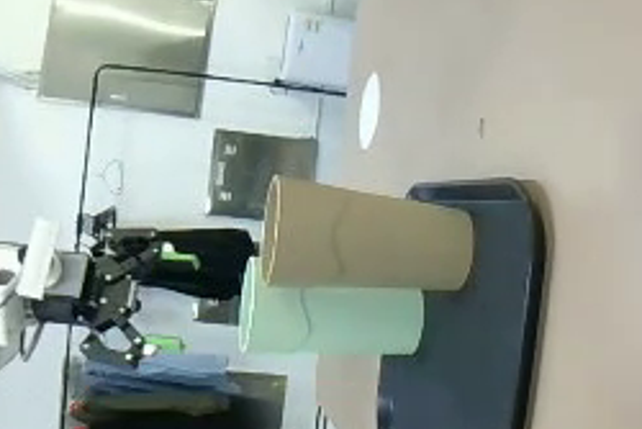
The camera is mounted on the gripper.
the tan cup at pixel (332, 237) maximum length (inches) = 6.3
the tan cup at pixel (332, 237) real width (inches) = 2.7
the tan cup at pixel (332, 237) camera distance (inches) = 27.1
